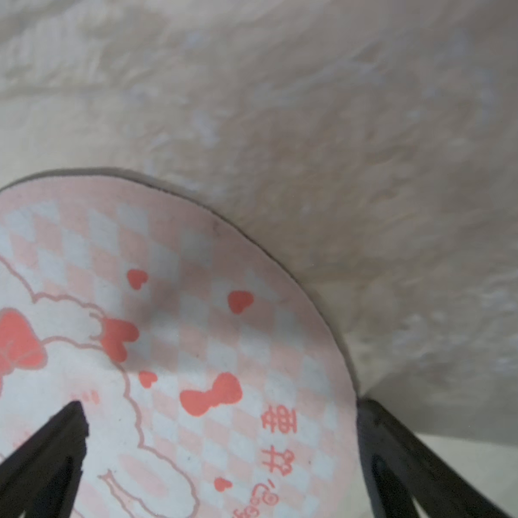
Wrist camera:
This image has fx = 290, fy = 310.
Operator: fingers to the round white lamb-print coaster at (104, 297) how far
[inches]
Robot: Around 2 in.
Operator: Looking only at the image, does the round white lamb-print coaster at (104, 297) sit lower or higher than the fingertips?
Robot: Higher.
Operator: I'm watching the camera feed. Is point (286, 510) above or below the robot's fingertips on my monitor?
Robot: Below.
